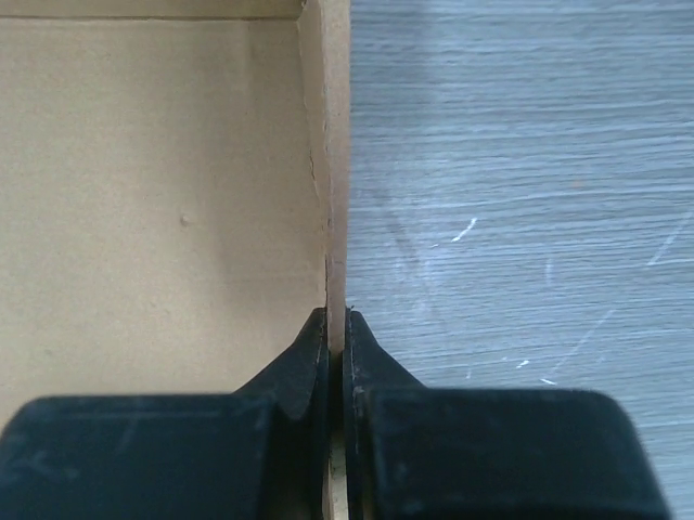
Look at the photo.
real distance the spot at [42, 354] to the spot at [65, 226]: 54 millimeters.
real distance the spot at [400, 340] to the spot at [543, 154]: 93 millimeters.
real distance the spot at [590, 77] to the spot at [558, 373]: 128 millimeters.
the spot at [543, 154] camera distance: 161 millimeters.
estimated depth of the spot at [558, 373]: 198 millimeters.
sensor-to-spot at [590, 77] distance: 153 millimeters.
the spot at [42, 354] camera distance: 163 millimeters.
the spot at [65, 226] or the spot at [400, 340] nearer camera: The spot at [65, 226].
